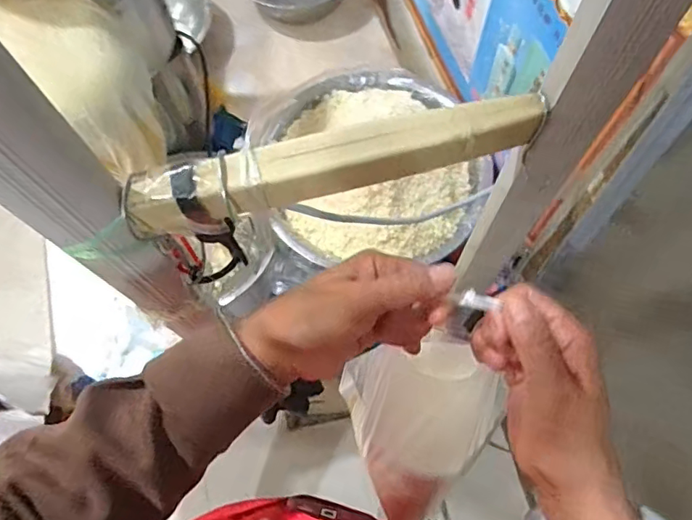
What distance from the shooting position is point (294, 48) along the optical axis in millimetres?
1192

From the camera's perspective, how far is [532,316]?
30.2 centimetres

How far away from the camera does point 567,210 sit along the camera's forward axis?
67.6 cm

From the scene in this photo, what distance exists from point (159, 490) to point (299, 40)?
43.37 inches

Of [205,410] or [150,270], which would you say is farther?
[150,270]

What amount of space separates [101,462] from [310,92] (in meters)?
0.813

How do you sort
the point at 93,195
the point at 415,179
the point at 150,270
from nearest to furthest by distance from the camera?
the point at 93,195 → the point at 150,270 → the point at 415,179

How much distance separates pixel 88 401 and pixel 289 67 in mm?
1011

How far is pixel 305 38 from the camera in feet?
3.957

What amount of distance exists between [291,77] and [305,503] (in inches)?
36.76

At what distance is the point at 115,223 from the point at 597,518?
31.0 cm

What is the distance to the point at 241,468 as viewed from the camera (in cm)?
133.4

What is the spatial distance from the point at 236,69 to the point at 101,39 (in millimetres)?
541

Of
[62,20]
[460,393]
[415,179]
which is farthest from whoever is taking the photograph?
[415,179]

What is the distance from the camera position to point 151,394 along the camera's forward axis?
0.310 m

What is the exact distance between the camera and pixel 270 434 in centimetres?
136.2

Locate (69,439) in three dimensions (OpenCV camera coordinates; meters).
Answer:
(-0.157, 0.102, 0.304)

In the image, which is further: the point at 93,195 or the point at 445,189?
the point at 445,189

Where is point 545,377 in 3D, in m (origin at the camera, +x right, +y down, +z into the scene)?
(0.106, 0.062, 0.286)

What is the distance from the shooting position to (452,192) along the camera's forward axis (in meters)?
0.868

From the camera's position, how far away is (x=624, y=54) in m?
0.276

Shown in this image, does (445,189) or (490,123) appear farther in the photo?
(445,189)

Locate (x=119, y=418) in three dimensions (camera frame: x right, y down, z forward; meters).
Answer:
(-0.131, 0.091, 0.308)
